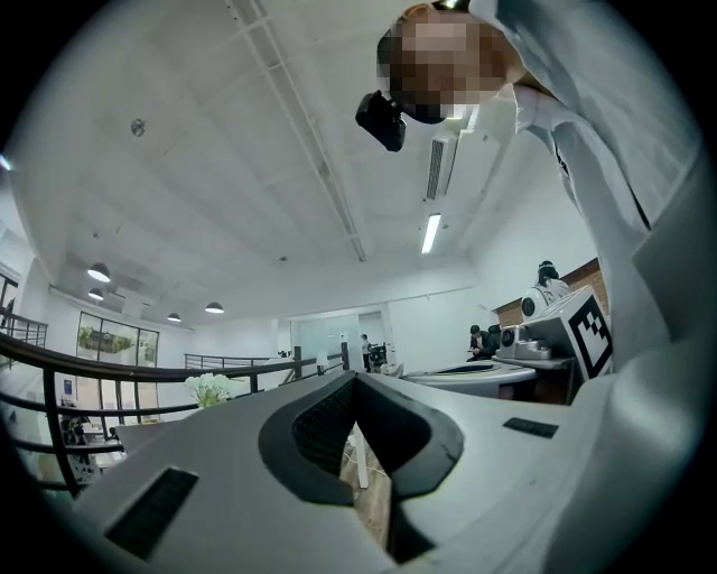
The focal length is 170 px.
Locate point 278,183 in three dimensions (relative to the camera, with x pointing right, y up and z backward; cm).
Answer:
(-131.4, 166.9, -232.5)

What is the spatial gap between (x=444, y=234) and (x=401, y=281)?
5.180 feet

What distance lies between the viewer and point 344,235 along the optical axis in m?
3.555

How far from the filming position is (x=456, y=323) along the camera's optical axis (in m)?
3.886

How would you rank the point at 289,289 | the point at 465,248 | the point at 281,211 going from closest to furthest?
1. the point at 281,211
2. the point at 465,248
3. the point at 289,289

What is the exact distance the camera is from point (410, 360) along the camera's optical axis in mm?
3915

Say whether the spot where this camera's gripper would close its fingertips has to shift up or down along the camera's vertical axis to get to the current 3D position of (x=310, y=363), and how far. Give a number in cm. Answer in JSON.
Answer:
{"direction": "down", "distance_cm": 103.0}

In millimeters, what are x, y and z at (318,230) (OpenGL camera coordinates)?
(-907, 1240, -3561)

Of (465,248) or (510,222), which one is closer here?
(510,222)

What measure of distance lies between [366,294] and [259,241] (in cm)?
296.3

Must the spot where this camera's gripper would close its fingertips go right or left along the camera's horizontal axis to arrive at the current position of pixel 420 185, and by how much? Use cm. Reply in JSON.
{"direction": "right", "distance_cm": 102.3}

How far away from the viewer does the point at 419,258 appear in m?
4.424

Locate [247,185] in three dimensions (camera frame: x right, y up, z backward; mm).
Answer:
(-1837, 1649, -2211)

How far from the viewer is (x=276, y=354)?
4.473m

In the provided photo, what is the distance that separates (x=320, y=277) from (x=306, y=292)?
23.12 inches

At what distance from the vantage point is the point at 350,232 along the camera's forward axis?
348.7 centimetres

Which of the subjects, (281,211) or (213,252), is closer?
(281,211)

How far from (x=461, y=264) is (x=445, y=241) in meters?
0.841

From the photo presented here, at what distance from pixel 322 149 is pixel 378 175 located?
3.251 ft

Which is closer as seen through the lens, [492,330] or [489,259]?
[492,330]

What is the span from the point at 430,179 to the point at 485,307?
3.641m

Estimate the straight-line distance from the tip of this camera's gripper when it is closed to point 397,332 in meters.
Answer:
4.284

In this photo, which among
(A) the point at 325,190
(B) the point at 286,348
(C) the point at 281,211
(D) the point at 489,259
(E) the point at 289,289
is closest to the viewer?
(A) the point at 325,190

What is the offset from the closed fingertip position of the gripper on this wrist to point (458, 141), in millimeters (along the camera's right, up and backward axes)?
(1011, 1551, -1167)

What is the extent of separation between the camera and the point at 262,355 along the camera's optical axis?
176.94 inches

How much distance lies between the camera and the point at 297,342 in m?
5.896

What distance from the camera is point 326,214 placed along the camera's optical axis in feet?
10.343
